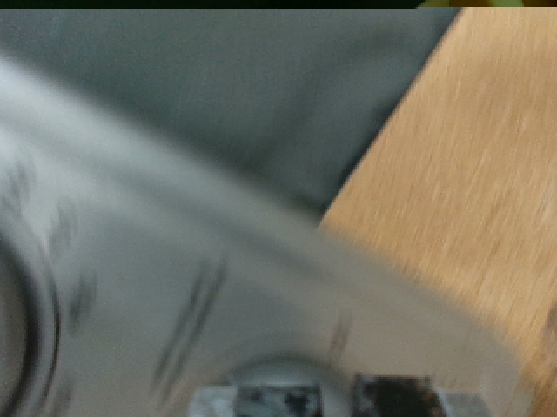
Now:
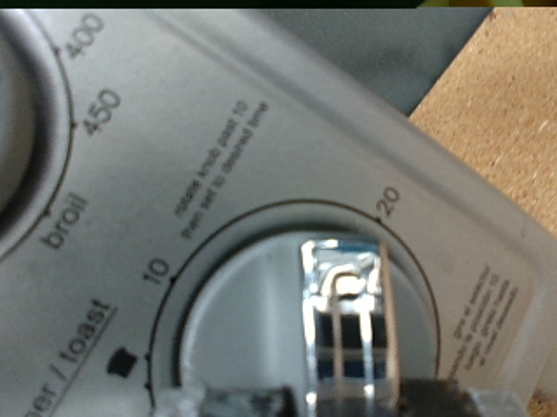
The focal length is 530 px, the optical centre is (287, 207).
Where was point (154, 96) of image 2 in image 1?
[124, 277]
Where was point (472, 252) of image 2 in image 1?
[419, 358]
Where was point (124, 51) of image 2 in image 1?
[95, 243]
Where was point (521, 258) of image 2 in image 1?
[465, 354]
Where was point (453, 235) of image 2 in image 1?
[401, 346]
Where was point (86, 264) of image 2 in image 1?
out of view
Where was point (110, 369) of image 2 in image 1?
out of view
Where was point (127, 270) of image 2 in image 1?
out of view
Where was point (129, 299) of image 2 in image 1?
out of view
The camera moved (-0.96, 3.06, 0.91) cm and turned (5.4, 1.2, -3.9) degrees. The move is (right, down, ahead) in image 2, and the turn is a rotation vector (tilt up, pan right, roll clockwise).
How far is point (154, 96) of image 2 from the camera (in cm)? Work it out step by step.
Match in image 1: (124, 277)
Lens distortion: small
With the camera's turn undone = (124, 277) rotated by (-5.4, -1.2, 3.9) degrees = (103, 317)
Parallax in y = 317 - 96 = 221 px
Pixels from centre = 317 - 207 = 110 px
Depth = (focal length * move down - pixels from centre * move ahead) / parallax = (530 * 3.06 - 110 * 0.91) / 221 = (1621.8 - 100.1) / 221 = 1521.7 / 221 = 6.9 cm
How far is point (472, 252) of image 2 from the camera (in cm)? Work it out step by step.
Match in image 1: (419, 358)
Lens distortion: small
With the camera's turn undone = (419, 358) rotated by (-5.4, -1.2, 3.9) degrees = (399, 421)
Parallax in y = 421 - 252 = 169 px
Pixels from centre = 421 - 207 = 214 px
Depth = (focal length * move down - pixels from centre * move ahead) / parallax = (530 * 3.06 - 214 * 0.91) / 169 = (1621.8 - 194.74) / 169 = 1427.06 / 169 = 8.4 cm
